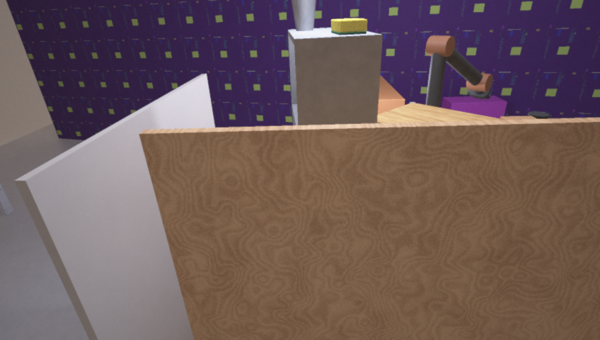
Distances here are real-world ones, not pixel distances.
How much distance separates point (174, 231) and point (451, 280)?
51.1 cm

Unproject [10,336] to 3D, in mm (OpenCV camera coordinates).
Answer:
(-1598, 915, 1817)

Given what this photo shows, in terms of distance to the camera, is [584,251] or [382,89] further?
[382,89]

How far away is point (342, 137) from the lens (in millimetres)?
495

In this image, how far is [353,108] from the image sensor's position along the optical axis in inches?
33.56

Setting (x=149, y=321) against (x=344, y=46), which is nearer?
(x=344, y=46)

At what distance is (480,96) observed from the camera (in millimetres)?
1508

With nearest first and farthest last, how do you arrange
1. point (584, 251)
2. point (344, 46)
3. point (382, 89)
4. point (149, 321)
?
point (584, 251)
point (344, 46)
point (149, 321)
point (382, 89)

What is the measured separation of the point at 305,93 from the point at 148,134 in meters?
0.426

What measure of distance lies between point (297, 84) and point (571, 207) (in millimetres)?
593

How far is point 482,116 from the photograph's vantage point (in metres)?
1.008

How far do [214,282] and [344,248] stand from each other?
0.263 metres

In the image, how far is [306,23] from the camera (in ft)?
3.404

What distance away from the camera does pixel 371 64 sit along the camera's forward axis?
2.650 ft

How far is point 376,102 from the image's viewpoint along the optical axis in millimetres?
849

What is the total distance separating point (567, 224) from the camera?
1.788 feet

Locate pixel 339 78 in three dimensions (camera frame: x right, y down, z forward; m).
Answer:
(0.097, -0.225, 0.817)

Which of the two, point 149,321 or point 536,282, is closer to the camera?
point 536,282

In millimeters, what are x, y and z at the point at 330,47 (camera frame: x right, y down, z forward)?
(72, -290, 784)

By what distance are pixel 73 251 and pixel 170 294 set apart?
19.24 inches

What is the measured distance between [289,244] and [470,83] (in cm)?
119.0

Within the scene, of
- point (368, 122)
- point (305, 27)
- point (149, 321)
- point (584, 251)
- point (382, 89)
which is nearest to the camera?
point (584, 251)

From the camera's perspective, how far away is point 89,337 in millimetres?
721
